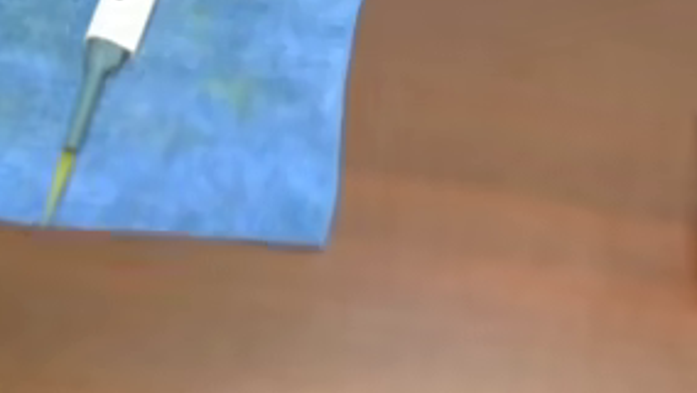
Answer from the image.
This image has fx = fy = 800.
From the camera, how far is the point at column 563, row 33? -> Its depth is about 59.7 cm.
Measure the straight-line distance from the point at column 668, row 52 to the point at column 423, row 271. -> That's roughly 27.3 cm.
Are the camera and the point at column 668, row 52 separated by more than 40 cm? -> yes
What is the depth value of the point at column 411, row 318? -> Around 48.4 cm.
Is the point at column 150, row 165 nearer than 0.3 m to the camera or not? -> no
